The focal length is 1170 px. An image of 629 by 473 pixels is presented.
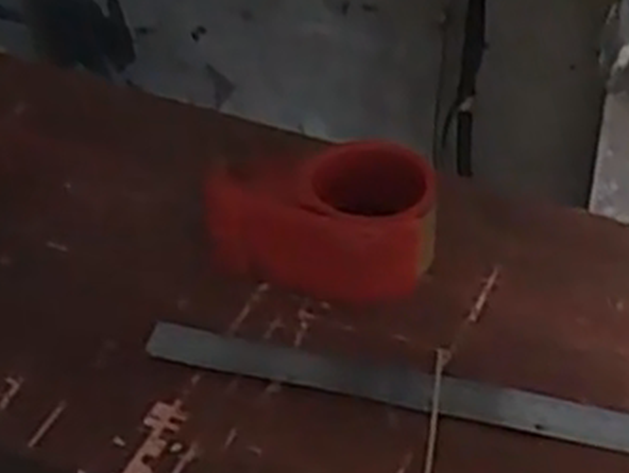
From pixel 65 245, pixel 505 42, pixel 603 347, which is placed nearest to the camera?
pixel 603 347

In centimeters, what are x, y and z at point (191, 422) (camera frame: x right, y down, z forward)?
(-6.7, 10.2, 64.2)

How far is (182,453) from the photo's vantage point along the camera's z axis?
626mm

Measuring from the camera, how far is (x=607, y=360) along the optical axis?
0.669 meters

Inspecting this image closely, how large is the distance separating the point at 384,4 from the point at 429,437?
0.783 metres

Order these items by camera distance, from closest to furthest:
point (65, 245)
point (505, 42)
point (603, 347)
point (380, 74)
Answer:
point (603, 347) → point (65, 245) → point (505, 42) → point (380, 74)

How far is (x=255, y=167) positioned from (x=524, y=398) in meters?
0.220

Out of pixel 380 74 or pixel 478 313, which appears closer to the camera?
pixel 478 313

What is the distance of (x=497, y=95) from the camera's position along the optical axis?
1211 millimetres

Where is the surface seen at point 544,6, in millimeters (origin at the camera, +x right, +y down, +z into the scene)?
(217, -216, 1107)

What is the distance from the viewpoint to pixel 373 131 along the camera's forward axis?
4.814 ft

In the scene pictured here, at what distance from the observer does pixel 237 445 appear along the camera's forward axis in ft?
2.064

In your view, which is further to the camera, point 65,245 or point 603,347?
point 65,245

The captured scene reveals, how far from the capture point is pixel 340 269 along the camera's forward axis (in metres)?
0.692

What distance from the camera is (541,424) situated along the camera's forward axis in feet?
2.055

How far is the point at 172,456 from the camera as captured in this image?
625mm

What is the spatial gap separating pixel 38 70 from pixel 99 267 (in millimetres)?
247

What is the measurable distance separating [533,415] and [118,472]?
22.5 cm

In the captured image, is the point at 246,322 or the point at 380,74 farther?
the point at 380,74

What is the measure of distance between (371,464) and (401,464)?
0.052 feet

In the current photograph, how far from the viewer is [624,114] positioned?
3.157 ft

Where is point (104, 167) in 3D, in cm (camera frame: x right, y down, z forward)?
(-14.4, -4.7, 81.0)

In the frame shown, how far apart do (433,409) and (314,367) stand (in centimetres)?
7.4
